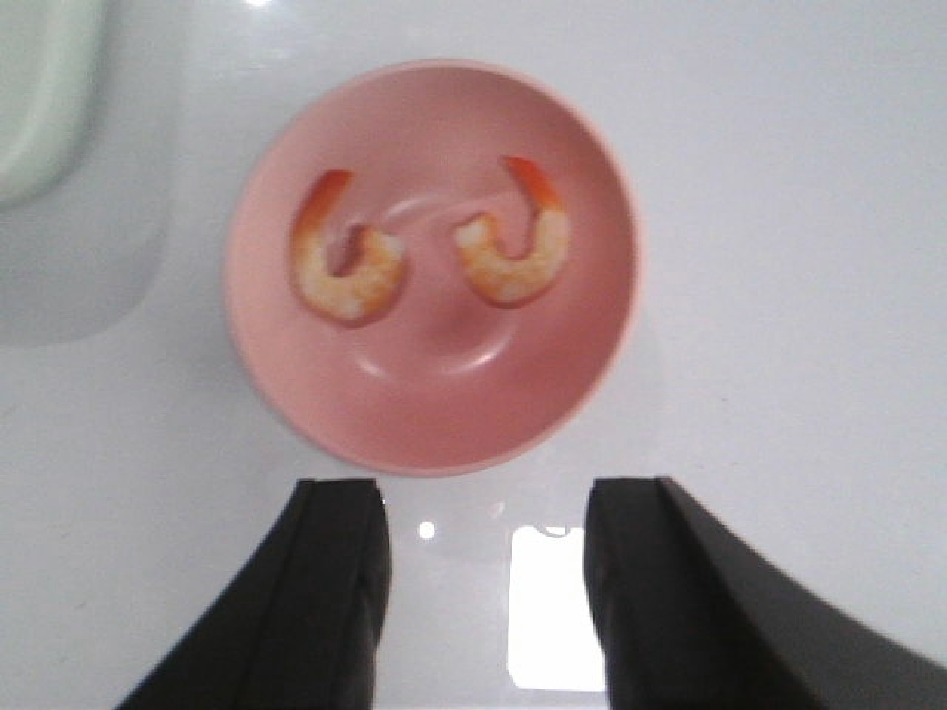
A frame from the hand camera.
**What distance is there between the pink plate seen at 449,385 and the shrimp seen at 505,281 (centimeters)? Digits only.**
4.6

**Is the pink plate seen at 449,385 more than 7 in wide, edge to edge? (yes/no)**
No.

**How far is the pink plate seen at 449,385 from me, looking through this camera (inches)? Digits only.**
11.2

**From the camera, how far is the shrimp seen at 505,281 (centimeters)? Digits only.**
28.3

